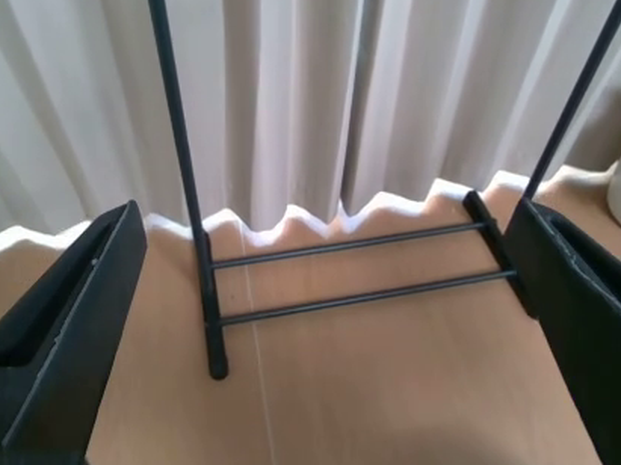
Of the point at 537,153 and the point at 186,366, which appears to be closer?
the point at 186,366

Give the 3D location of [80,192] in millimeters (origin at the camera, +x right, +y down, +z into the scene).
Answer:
(-550, -97, 1168)

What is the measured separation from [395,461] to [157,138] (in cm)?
82.6

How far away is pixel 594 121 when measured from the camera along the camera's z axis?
4.468 feet

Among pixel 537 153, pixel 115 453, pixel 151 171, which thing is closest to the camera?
pixel 115 453

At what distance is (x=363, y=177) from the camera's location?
124.7 centimetres

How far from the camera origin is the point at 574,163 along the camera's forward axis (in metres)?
1.479

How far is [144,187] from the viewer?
3.993 feet

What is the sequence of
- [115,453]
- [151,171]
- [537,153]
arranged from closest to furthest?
[115,453] < [151,171] < [537,153]

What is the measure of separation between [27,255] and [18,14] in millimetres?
670

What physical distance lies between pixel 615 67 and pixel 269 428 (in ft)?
3.796

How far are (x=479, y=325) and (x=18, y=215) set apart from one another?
3.789 feet

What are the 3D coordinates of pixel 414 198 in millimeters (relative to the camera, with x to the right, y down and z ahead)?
(282, -94, 1366)

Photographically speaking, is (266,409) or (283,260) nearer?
(266,409)

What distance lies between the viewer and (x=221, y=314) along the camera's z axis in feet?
3.785

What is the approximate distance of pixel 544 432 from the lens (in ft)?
3.269

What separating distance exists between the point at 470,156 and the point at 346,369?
0.661 metres

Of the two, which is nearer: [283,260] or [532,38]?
[532,38]

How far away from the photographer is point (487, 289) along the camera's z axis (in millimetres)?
1224

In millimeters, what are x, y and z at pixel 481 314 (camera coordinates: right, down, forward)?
(400, 193, 1177)

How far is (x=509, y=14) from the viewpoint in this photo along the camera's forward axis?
1.052 m

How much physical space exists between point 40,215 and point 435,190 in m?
1.064

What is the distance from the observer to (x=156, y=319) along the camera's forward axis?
3.759ft
